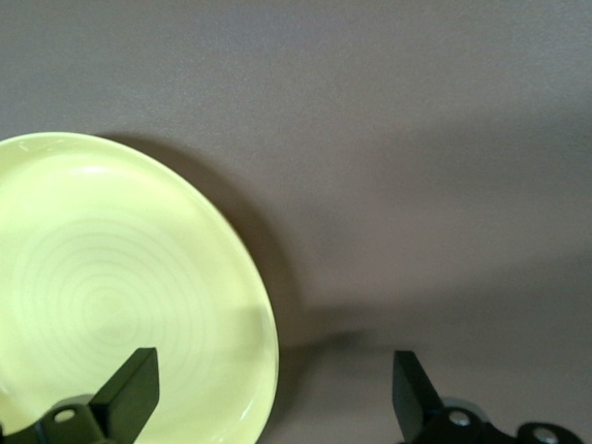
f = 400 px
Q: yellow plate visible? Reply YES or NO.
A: YES
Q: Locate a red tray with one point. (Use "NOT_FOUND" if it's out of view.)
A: NOT_FOUND
